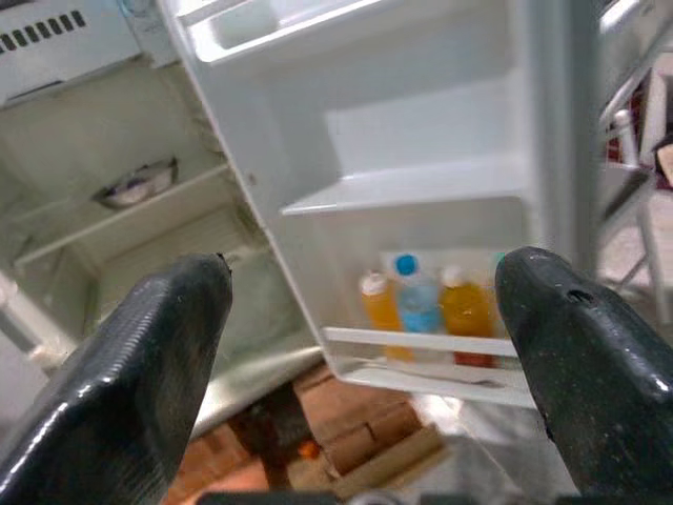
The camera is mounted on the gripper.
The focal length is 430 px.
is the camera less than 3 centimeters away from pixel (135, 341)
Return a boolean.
False
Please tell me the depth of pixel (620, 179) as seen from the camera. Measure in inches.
Around 32.3 inches.
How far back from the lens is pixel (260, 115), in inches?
Around 19.7 inches.
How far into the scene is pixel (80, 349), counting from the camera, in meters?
Around 0.064 meters.
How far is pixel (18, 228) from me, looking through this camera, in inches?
Around 26.7 inches.
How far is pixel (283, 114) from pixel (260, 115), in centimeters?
Around 3.0 centimeters.
